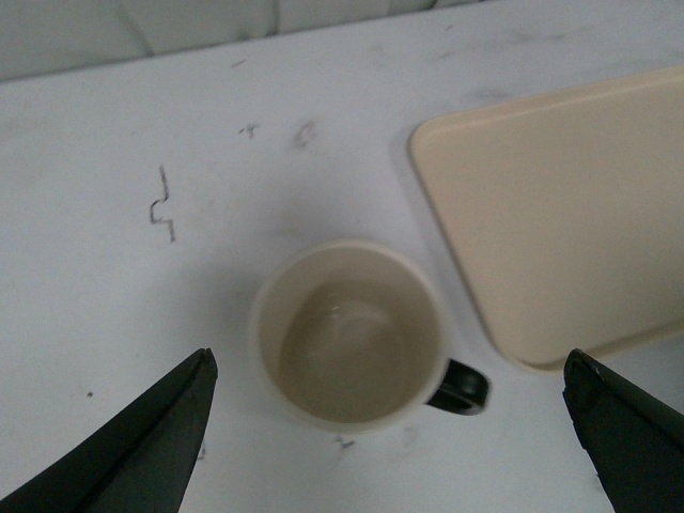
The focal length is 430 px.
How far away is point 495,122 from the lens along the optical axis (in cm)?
36.4

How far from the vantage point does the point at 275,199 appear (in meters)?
0.332

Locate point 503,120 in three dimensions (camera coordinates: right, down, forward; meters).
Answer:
(0.140, -0.123, 0.365)

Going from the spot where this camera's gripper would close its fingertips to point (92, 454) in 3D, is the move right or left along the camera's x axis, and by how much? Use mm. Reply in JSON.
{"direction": "left", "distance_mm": 48}

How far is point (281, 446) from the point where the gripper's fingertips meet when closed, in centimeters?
18.7

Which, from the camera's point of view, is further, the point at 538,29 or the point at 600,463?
the point at 538,29

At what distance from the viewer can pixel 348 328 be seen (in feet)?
0.948

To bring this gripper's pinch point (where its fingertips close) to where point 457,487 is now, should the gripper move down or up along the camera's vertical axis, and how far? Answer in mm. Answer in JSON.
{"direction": "down", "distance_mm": 113}

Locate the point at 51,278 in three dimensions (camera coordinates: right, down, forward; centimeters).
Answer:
(-20.7, 1.1, 30.2)

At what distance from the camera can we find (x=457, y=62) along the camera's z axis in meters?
0.396

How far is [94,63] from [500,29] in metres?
0.383

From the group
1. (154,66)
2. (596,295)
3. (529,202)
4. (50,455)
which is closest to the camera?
(50,455)

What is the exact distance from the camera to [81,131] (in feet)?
1.167

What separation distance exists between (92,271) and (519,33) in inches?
17.18

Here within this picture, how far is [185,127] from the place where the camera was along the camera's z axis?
1.179ft

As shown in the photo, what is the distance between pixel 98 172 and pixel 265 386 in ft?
0.826

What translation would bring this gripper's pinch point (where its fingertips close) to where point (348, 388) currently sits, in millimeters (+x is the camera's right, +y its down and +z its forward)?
(-4, 59, 172)

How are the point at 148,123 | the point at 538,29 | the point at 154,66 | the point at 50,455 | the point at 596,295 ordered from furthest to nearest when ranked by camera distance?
the point at 538,29 → the point at 154,66 → the point at 148,123 → the point at 596,295 → the point at 50,455

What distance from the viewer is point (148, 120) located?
1.187 ft

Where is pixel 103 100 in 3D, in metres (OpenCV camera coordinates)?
(-0.208, -0.141, 0.369)

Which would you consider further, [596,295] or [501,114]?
[501,114]

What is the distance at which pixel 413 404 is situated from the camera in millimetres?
190

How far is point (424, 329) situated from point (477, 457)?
0.316ft

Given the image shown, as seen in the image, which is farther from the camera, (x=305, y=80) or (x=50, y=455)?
(x=305, y=80)

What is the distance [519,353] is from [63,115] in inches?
16.16

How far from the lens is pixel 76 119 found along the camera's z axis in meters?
0.361

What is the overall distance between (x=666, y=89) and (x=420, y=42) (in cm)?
22.7
